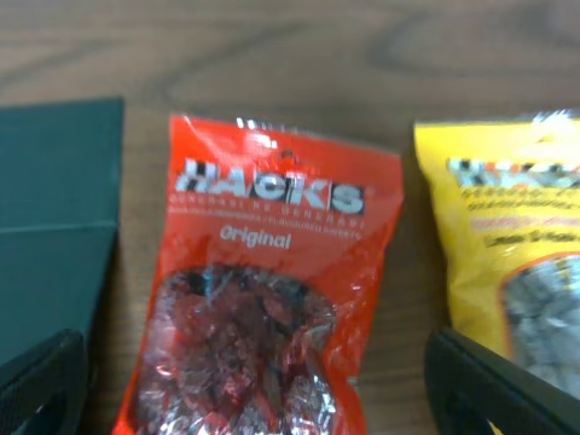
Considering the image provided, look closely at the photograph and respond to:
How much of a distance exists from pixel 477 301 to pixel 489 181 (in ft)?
0.186

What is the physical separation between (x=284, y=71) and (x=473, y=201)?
12.4cm

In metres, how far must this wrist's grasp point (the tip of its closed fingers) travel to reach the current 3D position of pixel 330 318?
0.068

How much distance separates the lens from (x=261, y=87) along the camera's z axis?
0.738 feet

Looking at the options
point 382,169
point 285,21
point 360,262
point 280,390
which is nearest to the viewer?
point 280,390

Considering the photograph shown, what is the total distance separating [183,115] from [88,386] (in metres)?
0.146

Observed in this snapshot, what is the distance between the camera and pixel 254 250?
159 millimetres

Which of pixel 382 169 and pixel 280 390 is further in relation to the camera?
pixel 382 169

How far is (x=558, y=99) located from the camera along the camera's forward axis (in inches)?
9.22

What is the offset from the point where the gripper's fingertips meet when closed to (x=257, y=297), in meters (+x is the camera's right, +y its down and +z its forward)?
(-0.003, -0.003, 0.059)

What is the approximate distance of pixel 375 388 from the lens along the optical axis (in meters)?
0.179

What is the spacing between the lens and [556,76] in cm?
23.9

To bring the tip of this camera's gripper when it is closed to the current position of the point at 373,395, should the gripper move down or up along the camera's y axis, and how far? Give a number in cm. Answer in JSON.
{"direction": "down", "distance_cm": 4.5}

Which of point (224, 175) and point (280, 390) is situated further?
point (224, 175)

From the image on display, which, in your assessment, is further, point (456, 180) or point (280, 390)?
point (456, 180)

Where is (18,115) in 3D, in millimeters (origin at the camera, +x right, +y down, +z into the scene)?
(-155, -59, 208)

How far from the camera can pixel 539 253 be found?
0.565ft

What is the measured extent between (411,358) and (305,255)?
0.073 m

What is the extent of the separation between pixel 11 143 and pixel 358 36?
21.0 centimetres

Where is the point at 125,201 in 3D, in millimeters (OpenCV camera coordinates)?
(-87, -9, 198)

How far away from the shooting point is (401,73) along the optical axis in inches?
9.20

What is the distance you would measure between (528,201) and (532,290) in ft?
0.136

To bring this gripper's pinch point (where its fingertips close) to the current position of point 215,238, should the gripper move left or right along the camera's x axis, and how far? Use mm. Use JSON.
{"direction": "left", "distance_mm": 21}

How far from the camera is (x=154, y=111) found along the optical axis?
0.706ft

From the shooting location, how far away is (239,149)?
17.3 centimetres

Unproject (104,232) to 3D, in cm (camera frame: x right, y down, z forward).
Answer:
(-9.3, 0.8, 18.8)

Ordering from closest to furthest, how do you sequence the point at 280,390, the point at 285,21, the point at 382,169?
the point at 280,390 < the point at 382,169 < the point at 285,21
